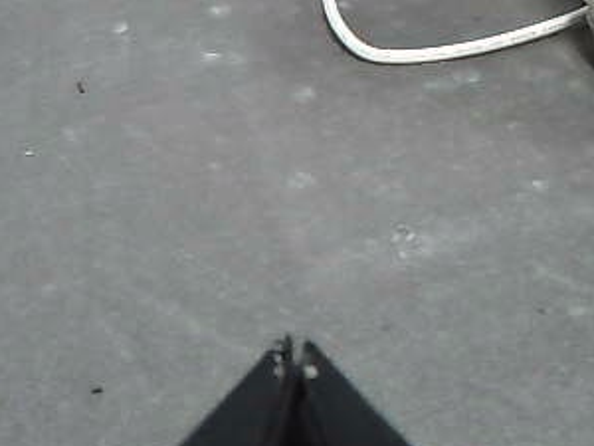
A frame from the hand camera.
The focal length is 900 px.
<question>Give me the range from the camera to the surface at <353, 334>.
Options: 19.1cm | 6.8cm | 31.9cm | 11.4cm</question>
<answer>31.9cm</answer>
<question>Based on this photo, what's the distance between the surface at <412, 296> and the surface at <139, 113>?
Options: 37.7cm | 68.3cm | 11.5cm | 20.8cm</question>
<answer>20.8cm</answer>
<question>How far off is the surface at <412, 296> from whoever took this picture?
Options: 59.7cm | 33.2cm</question>
<answer>33.2cm</answer>
<question>Looking at this photo, is the surface at <482, 429> or the surface at <139, 113> farther from where the picture was taken?
Options: the surface at <139, 113> | the surface at <482, 429></question>
<answer>the surface at <139, 113></answer>
<question>quick check: the surface at <98, 371> or the surface at <575, 191> closer to cam?
Options: the surface at <98, 371> | the surface at <575, 191></question>
<answer>the surface at <98, 371></answer>
<question>Report the depth value at the surface at <416, 337>.
Options: 31.4cm | 49.6cm</question>
<answer>31.4cm</answer>
<question>Measure how far the surface at <482, 429> and the surface at <98, 371> are from each other.
Options: 26.3cm | 13.2cm | 52.3cm | 104.2cm</question>
<answer>13.2cm</answer>
